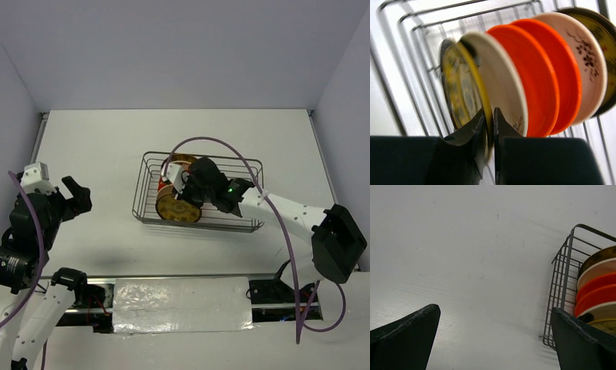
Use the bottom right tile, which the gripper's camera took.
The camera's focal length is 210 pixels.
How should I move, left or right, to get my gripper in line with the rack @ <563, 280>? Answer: Going by the photo, right.
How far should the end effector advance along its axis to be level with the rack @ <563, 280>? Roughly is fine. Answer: Roughly 9 inches ahead of the tips.
